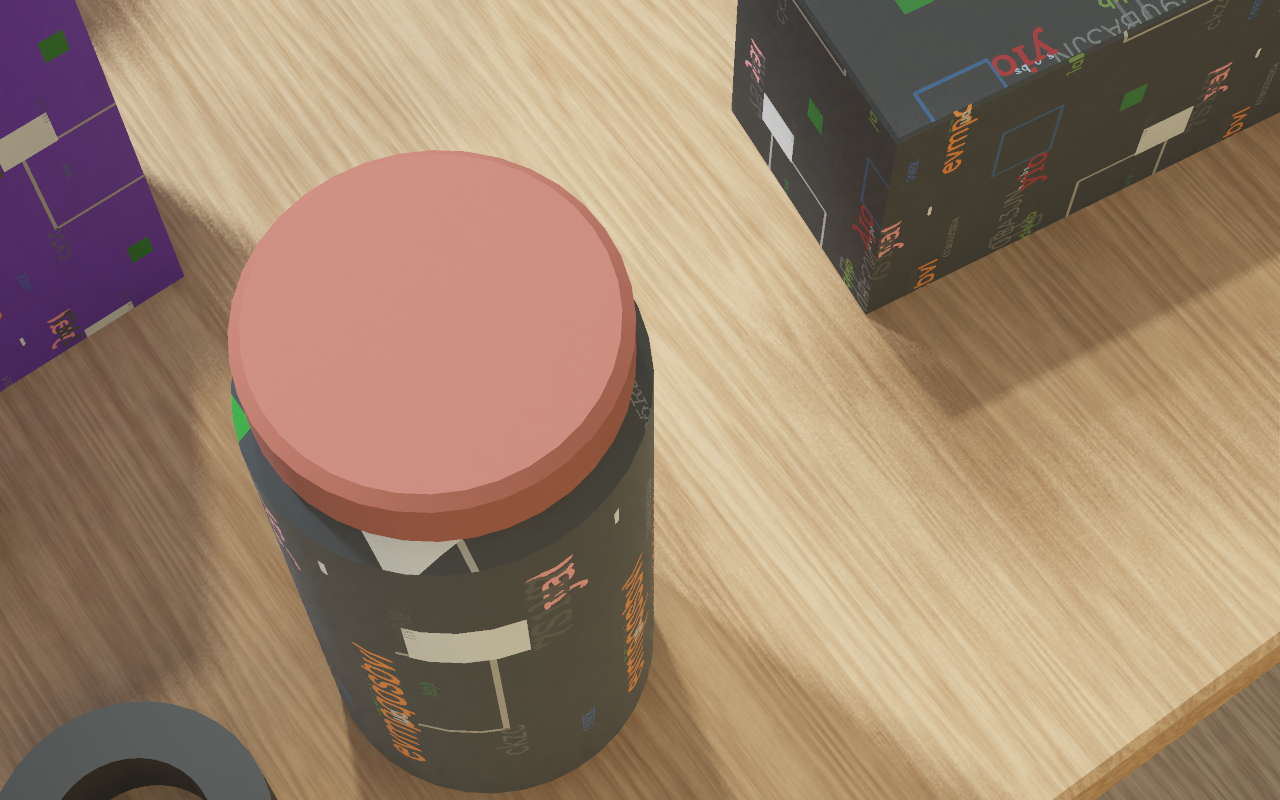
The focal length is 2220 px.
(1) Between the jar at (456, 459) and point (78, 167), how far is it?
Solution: The distance of point (78, 167) from the jar at (456, 459) is about 15.9 centimetres.
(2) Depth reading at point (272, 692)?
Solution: Point (272, 692) has a depth from the camera of 45.2 centimetres.
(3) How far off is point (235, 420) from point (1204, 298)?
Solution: The direct distance between point (1204, 298) and point (235, 420) works out to 24.1 centimetres.
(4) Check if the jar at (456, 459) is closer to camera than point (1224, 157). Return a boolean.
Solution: true
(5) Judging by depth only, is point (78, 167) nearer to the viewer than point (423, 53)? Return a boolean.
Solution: true
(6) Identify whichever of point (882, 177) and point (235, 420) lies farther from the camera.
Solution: Between point (882, 177) and point (235, 420), the more distant from the lens is point (882, 177).
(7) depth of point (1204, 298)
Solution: The estimated depth of point (1204, 298) from the camera is 49.0 centimetres.
